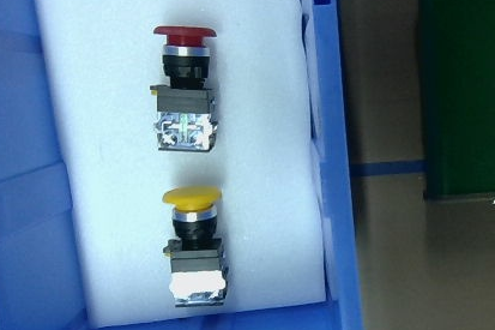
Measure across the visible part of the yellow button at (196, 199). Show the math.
Actual span: about 3.5 cm
Edges: (163, 199), (218, 199)
Apparent span = 218 - 163 = 55 px
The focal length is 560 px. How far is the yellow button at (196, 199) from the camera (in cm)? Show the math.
Distance = focal length * actual span / apparent span = 560 * 3.5 / 55 = 35.6 cm
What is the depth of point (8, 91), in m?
0.320
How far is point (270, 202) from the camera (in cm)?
39.2
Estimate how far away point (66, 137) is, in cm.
37.4
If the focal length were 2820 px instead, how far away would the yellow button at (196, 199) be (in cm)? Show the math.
Distance = focal length * actual span / apparent span = 2820 * 3.5 / 55 = 179.5 cm
